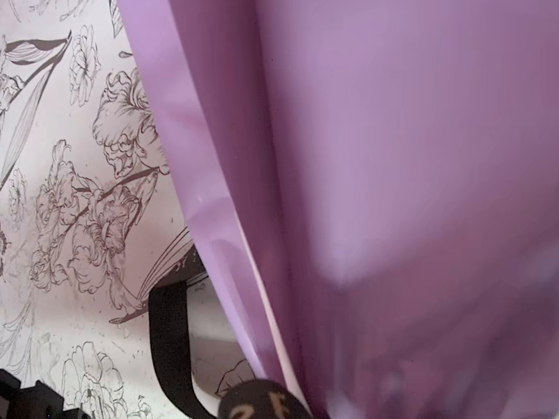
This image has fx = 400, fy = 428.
Let me know whether pixel [31, 264] is farther from the camera than 700 millimeters. Return a boolean.
false

Please compare pixel [63, 376] and pixel [118, 355] and say which is nearer to the camera. Reply in plain English.
pixel [118, 355]

Guess how far pixel [128, 227] is from the lens. A rough figure will do. Reply in plain English.
The depth is 284 millimeters.

Is pixel [10, 399] or is pixel [12, 359] the farther one from the camera? Reply in plain English.
Farther: pixel [12, 359]

